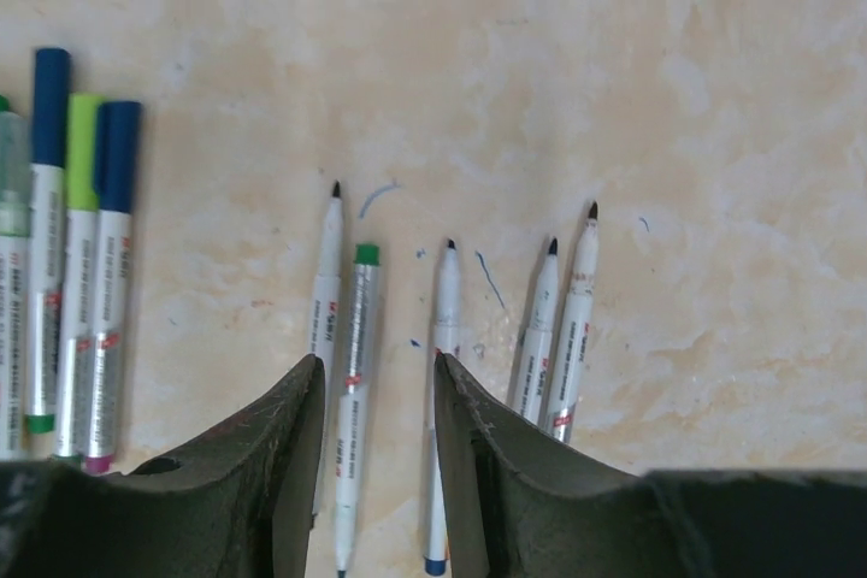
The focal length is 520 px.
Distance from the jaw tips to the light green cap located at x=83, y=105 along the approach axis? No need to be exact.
9cm
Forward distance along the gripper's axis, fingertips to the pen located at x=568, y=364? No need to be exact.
3cm
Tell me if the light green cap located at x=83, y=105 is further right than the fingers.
nope
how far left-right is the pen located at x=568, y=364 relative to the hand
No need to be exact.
right: 7cm
